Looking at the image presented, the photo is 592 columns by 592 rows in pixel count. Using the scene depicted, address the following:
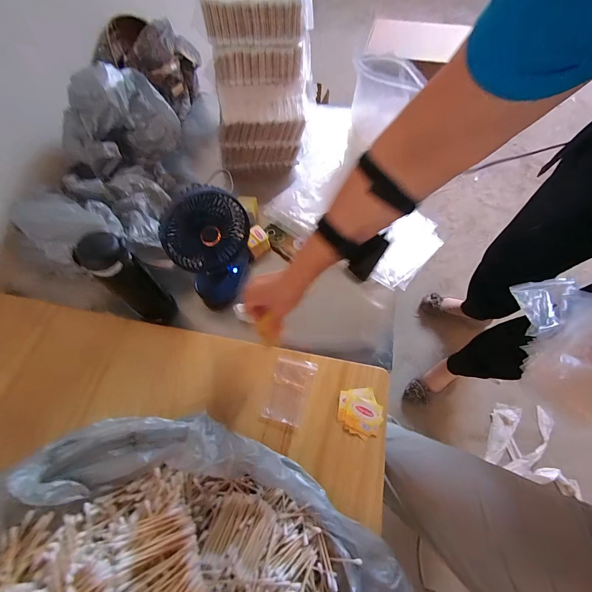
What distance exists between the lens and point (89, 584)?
0.883ft

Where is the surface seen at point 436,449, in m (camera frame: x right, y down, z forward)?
(0.238, 0.259, 0.488)

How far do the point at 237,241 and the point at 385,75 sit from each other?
39.9cm

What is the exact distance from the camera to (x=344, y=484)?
1.308ft

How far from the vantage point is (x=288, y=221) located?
2.092 ft

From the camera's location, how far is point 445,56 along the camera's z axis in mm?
984

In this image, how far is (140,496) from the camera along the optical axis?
1.097ft

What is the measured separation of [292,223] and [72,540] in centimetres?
58.0

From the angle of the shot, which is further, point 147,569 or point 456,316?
point 456,316

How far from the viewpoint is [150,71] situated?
2.286 feet

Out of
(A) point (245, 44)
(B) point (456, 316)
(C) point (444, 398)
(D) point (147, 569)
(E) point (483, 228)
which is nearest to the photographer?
(D) point (147, 569)

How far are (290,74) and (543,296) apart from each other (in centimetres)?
65.1

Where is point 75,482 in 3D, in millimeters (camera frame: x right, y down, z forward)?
(-244, 206, 319)

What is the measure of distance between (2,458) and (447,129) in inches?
26.88

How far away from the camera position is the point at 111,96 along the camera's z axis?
0.546 metres

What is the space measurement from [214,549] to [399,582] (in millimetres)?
224

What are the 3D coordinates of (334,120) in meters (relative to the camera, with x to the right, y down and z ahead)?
(0.126, -0.575, 0.945)

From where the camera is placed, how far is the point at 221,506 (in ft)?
1.129

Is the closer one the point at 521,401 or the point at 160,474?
the point at 160,474

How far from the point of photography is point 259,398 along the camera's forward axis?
45.1 centimetres

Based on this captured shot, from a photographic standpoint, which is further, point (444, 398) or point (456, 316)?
point (456, 316)

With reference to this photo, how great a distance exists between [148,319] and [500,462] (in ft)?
3.260

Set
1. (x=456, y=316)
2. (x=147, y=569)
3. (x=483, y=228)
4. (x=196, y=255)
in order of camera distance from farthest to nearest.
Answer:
(x=483, y=228), (x=456, y=316), (x=196, y=255), (x=147, y=569)
